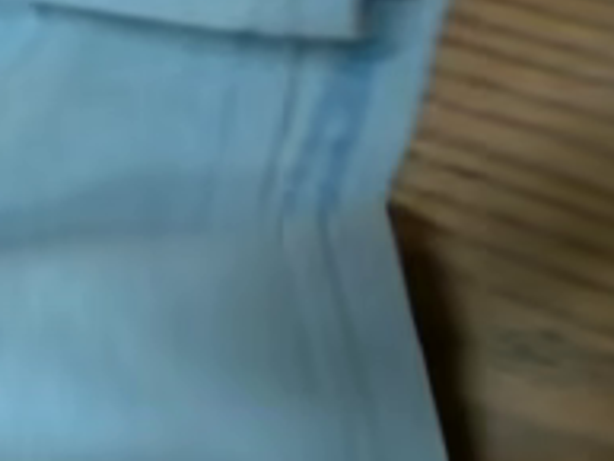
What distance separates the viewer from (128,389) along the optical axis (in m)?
0.158

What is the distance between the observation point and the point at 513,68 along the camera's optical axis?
0.508ft

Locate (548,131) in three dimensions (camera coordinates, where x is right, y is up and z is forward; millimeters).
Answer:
(35, 14, 153)

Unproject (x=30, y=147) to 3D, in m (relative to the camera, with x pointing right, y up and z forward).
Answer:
(-0.048, 0.014, 0.177)

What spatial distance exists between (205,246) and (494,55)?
0.172 feet

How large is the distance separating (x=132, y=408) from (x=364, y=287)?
40 mm

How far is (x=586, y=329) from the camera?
149 mm

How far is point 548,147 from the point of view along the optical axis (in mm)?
152

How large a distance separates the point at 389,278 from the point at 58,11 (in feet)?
0.245

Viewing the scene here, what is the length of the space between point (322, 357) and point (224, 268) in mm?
20

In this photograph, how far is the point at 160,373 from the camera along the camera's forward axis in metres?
0.157

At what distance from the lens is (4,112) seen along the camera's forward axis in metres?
0.179

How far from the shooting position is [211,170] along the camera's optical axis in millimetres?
167

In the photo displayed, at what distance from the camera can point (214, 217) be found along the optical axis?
16.6 centimetres

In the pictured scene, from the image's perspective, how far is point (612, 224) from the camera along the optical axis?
149 millimetres

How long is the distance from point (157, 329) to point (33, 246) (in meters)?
0.028

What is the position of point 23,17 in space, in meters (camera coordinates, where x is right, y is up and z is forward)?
(-0.049, 0.037, 0.179)
